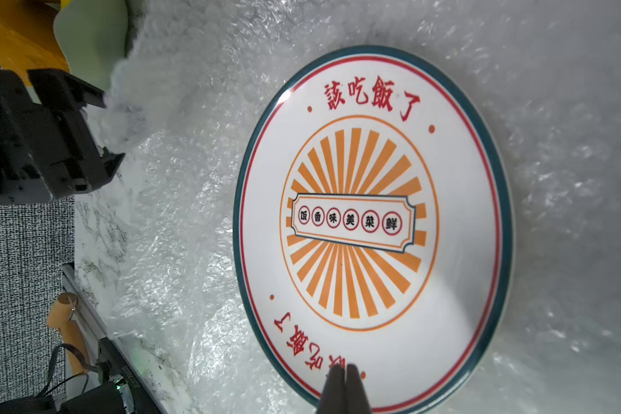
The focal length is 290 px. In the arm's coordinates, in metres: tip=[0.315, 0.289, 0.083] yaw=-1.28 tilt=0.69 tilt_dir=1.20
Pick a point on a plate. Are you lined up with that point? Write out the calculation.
Plate: pixel (374, 234)
Spot straight below the gripper: (413, 322)
Error right in the picture: about -0.024 m
Error up in the picture: about 0.041 m
Picture right, in the arm's axes = (cos(yaw), sin(yaw)) = (cos(-1.28), sin(-1.28)) = (0.287, -0.958)
Picture up, in the arm's axes = (-sin(yaw), cos(yaw)) = (0.958, 0.287)
Move = error right * picture right + error up * picture up = -0.024 * (0.287, -0.958) + 0.041 * (0.958, 0.287) = (0.032, 0.035) m
New position = tip + move = (0.315, 0.289) + (0.032, 0.035) = (0.347, 0.324) m
Length of the move = sqrt(0.032^2 + 0.035^2) = 0.047 m
Lined up (within 0.02 m)? 0.047 >= 0.02, so no
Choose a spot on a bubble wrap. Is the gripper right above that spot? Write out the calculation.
Bubble wrap: pixel (613, 69)
Spot straight below the gripper: (413, 322)
Error right in the picture: about 0.071 m
Error up in the picture: about 0.103 m
Picture right, in the arm's axes = (cos(yaw), sin(yaw)) = (cos(-1.28), sin(-1.28)) = (0.287, -0.958)
Picture up, in the arm's axes = (-sin(yaw), cos(yaw)) = (0.958, 0.287)
Move = error right * picture right + error up * picture up = 0.071 * (0.287, -0.958) + 0.103 * (0.958, 0.287) = (0.119, -0.038) m
New position = tip + move = (0.315, 0.289) + (0.119, -0.038) = (0.434, 0.251) m
Length of the move = sqrt(0.119^2 + (-0.038)^2) = 0.125 m
Lined up (within 0.02 m)? 0.125 >= 0.02, so no
